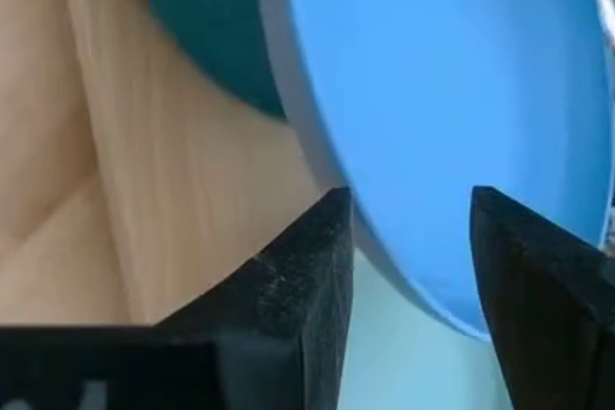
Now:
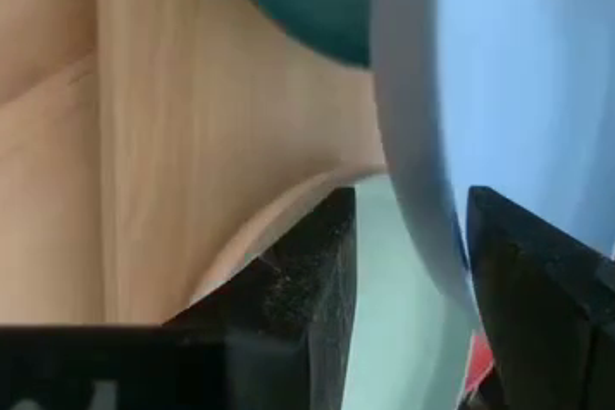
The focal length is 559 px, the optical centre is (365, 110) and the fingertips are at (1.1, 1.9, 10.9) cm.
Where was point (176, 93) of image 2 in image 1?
[179, 195]
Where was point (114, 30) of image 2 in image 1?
[111, 147]
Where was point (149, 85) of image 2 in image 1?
[152, 190]
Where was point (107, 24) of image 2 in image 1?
[104, 144]
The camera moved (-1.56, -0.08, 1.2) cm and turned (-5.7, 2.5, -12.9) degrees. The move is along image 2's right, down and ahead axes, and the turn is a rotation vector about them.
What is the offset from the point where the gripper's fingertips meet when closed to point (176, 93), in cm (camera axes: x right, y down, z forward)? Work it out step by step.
Same point in image 1: (179, 195)
Lens distortion: small
Without the rotation = (179, 195) rotated by (5.7, -2.5, 12.9) degrees = (145, 93)
Parallax in x = 145 − 176 = -31 px
Pixels from centre = 145 − 365 = -220 px
Depth = (focal length × move right − pixels from centre × move ahead) / parallax = (559 × (-1.56) − (-220) × 1.2) / (-31) = (-872.04 − (-264)) / (-31) = -608.04 / (-31) = 19.6 cm
Right of the camera = (x − centre x) × depth / focal length = (176 − 365) × 19.6 / 559 = -6.6 cm
Down from the camera = (y − centre y) × depth / focal length = (93 − 110) × 19.6 / 559 = -0.6 cm
From the fingertips = (right, down, depth) − fingertips = (-6.6, -0.6, 19.6) − (1.1, 1.9, 10.9) = (-7.7, -2.5, 8.7) cm
Between the fingers? no
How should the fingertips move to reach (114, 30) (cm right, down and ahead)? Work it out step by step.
Same point in image 1: (111, 147)
Lens distortion: small
Without the rotation = (111, 147) rotated by (5.7, -2.5, 12.9) degrees = (85, 30)
Parallax in x = 85 − 114 = -29 px
Pixels from centre = 85 − 365 = -280 px
Depth = (focal length × move right − pixels from centre × move ahead) / parallax = (559 × (-1.56) − (-280) × 1.2) / (-29) = (-872.04 − (-336)) / (-29) = -536.04 / (-29) = 18.5 cm
Right of the camera = (x − centre x) × depth / focal length = (114 − 365) × 18.5 / 559 = -8.3 cm
Down from the camera = (y − centre y) × depth / focal length = (30 − 110) × 18.5 / 559 = -2.6 cm
From the fingertips = (right, down, depth) − fingertips = (-8.3, -2.6, 18.5) − (1.1, 1.9, 10.9) = (-9.4, -4.5, 7.6) cm
Between the fingers? no
